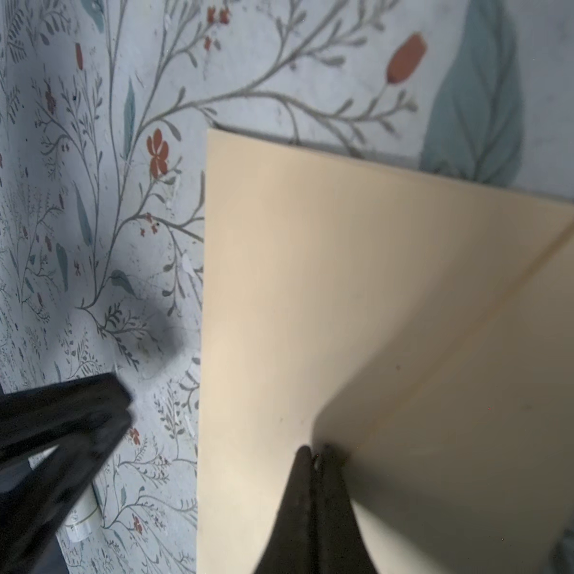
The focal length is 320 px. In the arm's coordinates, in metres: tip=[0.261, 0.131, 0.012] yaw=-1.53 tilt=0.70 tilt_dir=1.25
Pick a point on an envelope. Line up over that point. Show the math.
Envelope: at (453, 327)
Where the gripper would land: (320, 456)
Gap right in the picture ~ 0.035 m
Gap up in the picture ~ 0.048 m
Picture right, in the arm's axes = (cos(yaw), sin(yaw)) = (cos(-1.53), sin(-1.53)) = (0.041, -0.999)
Picture up, in the arm's axes = (-sin(yaw), cos(yaw)) = (0.999, 0.041)
Move = gap right * picture right + gap up * picture up = 0.035 * (0.041, -0.999) + 0.048 * (0.999, 0.041) = (0.049, -0.033) m
Target = tip + move = (0.261, 0.131) + (0.049, -0.033) = (0.310, 0.098) m
Distance to move = sqrt(0.049**2 + (-0.033)**2) = 0.059 m
Already lined up (within 0.02 m)? 0.059 >= 0.02, so no
